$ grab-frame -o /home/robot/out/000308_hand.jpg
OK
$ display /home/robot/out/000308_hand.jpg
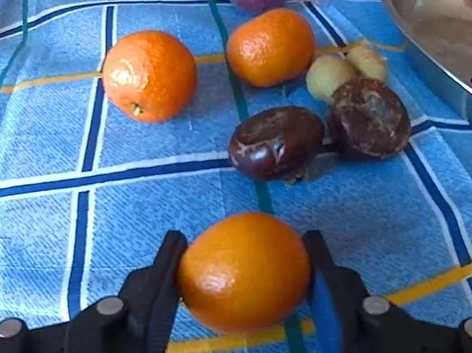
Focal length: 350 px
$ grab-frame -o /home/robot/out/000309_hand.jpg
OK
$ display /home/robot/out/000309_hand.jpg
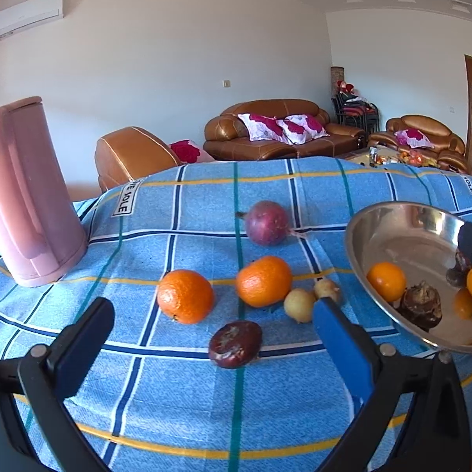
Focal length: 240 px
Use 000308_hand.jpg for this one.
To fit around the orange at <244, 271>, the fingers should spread 39 millimetres.
